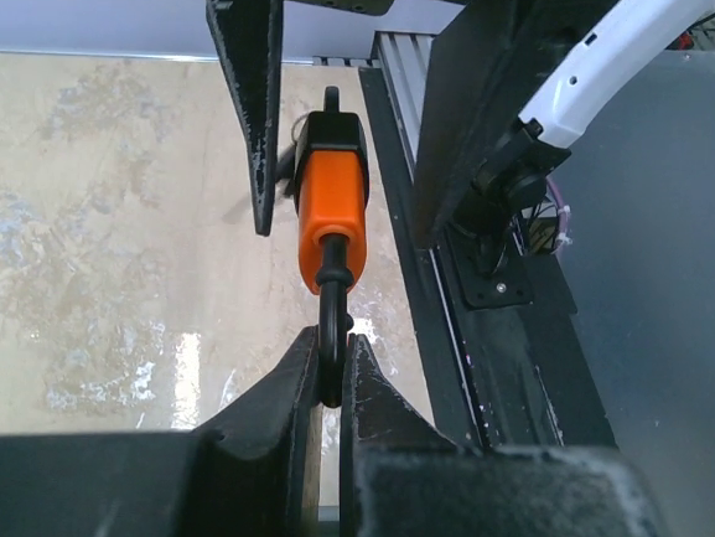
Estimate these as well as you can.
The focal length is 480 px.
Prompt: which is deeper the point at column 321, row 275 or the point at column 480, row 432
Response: the point at column 480, row 432

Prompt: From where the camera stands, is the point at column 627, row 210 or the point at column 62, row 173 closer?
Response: the point at column 62, row 173

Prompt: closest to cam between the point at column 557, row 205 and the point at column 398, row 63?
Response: the point at column 557, row 205

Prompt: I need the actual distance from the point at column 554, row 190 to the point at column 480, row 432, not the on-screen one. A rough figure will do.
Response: approx. 11 inches

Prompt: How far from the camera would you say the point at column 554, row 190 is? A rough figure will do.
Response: approx. 20 inches

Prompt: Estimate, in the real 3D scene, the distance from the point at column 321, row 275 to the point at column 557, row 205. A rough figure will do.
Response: approx. 18 inches

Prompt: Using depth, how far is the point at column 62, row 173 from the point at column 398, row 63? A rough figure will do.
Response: approx. 16 inches

